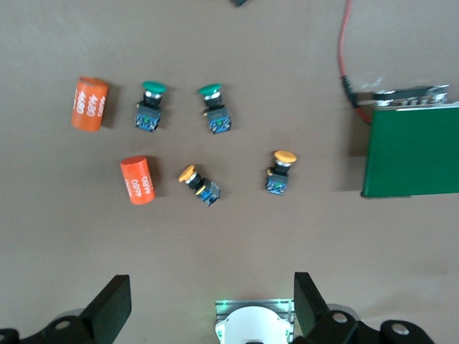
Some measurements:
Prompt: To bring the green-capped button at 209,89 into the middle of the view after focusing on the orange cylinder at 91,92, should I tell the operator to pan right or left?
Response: Right.

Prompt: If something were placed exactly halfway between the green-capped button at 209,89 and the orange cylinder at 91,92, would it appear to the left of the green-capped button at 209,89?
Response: Yes.

